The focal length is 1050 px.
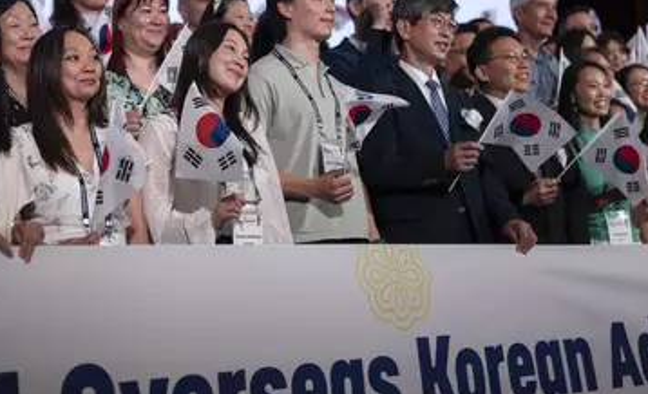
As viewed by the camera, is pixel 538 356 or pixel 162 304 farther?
pixel 538 356

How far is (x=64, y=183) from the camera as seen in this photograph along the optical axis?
267 centimetres

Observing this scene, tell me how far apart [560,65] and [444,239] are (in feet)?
6.50

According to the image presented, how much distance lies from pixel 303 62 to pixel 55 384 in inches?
69.9

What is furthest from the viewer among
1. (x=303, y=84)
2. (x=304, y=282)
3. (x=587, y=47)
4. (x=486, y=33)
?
(x=587, y=47)

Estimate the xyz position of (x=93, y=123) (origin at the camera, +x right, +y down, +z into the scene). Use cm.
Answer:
(-66, -21, 294)

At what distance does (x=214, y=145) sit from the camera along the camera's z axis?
104 inches

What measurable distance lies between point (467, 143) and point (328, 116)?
459mm

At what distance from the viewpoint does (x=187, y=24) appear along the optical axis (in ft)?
14.7

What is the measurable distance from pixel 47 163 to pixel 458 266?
1.10 metres

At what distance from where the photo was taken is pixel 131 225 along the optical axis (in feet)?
9.44

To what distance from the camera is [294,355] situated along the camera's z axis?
2377 millimetres

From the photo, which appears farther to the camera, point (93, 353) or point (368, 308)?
point (368, 308)

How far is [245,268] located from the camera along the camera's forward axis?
235 centimetres

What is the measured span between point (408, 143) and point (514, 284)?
80cm

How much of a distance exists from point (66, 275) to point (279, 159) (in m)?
1.36

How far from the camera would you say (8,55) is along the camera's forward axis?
3240mm

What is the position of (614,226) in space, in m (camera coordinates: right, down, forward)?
(1.07, 0.11, 4.00)

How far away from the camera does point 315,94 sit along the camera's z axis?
136 inches

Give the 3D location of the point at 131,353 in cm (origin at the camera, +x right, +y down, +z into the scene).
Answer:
(-39, 32, 212)

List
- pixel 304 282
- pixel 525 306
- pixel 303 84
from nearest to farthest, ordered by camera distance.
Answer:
pixel 304 282, pixel 525 306, pixel 303 84

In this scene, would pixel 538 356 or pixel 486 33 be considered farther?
pixel 486 33

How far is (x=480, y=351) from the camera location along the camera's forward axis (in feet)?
8.96
